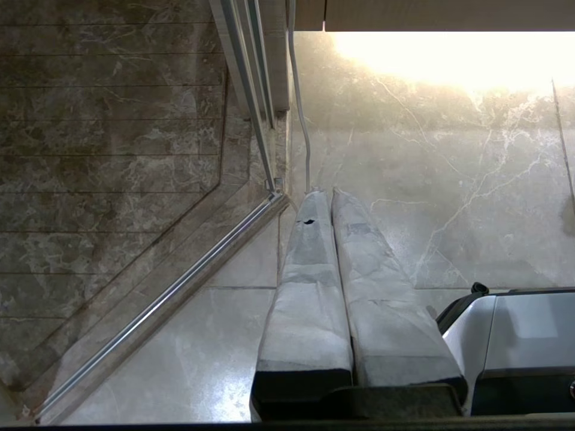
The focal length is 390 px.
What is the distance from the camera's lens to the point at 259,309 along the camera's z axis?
0.724 metres

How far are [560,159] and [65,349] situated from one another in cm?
103.4

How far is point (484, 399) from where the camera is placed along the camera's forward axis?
451 mm

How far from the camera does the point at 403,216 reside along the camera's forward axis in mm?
760

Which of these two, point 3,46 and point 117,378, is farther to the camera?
point 3,46

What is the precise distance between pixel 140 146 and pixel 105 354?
1.338 feet

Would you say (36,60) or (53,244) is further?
(36,60)

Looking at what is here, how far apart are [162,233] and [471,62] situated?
75.7 cm

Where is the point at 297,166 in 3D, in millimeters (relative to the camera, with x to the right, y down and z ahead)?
(21, -99, 793)

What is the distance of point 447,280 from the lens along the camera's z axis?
72.5 cm

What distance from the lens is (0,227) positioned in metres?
0.760

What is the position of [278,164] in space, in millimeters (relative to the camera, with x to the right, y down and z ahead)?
(-17, -100, 765)

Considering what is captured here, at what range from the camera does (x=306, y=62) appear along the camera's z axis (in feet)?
2.820

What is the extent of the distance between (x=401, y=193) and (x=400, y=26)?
31.4 cm

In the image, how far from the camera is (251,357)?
27.60 inches

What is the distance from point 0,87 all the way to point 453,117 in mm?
988

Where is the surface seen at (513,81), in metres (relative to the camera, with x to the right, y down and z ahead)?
(0.494, -0.294, 0.829)

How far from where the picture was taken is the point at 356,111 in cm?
82.3

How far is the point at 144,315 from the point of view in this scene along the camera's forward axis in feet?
2.256

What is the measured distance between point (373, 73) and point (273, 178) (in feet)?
1.142

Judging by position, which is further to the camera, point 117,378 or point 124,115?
point 124,115
